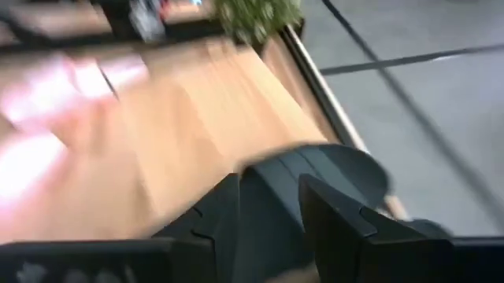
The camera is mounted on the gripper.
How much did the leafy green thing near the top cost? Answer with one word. Unknown
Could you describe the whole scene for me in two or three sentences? A blurry, tilted view shows a light wooden surface with a dark, rounded object in front of it and black gripper fingers along the bottom edge. There are bright pinkish-white patches on the left and some greenery near the top. On the right is a grey tiled floor with dark lines between the tiles.
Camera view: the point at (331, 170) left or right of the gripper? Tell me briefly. I'm going with right.
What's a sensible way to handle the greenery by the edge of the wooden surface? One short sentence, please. Move it gently and avoid squeezing the leafy part.
